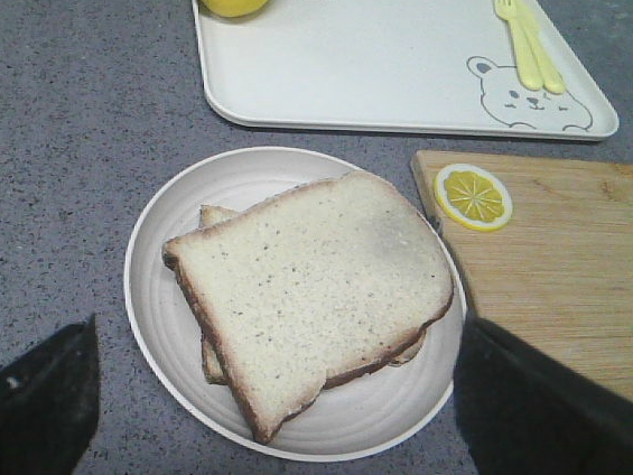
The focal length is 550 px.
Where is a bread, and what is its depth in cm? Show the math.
Pixel: (308, 289)
Opposite edges: (273, 197), (363, 374)
Apparent span = sqrt((363 - 273)^2 + (374 - 197)^2) = 199 px
Actual span: about 10.5 cm
Distance from the camera = focal length * actual span / apparent span = 550 * 10.5 / 199 = 29.0 cm
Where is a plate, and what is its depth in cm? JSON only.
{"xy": [365, 416], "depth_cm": 29.5}
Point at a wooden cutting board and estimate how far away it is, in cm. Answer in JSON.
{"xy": [549, 276], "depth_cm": 36.9}
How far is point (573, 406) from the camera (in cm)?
7.4
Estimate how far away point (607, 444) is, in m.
0.068
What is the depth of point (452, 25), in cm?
54.8
